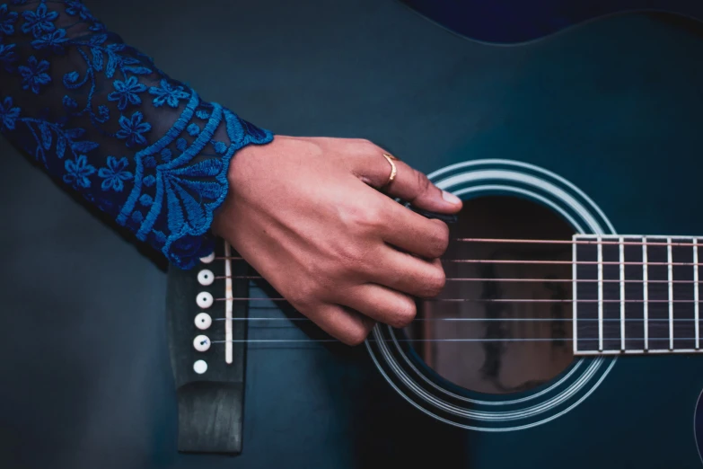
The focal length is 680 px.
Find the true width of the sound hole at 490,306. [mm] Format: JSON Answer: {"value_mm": 102}
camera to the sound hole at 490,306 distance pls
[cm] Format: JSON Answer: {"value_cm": 34.6}
